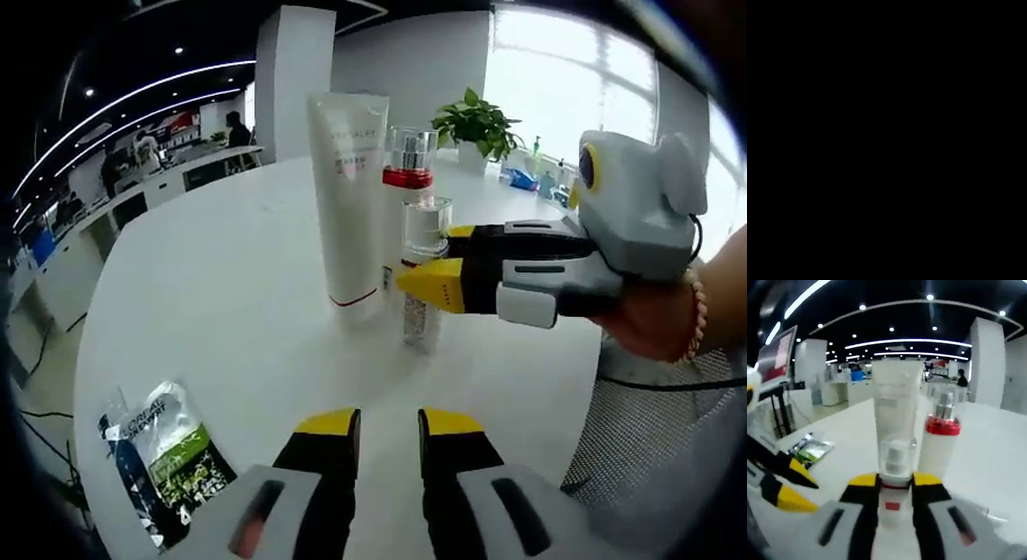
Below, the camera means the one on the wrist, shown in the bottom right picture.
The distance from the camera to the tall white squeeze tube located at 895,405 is 130 millimeters.
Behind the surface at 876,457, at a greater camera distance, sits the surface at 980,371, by 1506 millimeters.
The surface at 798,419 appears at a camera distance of 1558 millimeters.
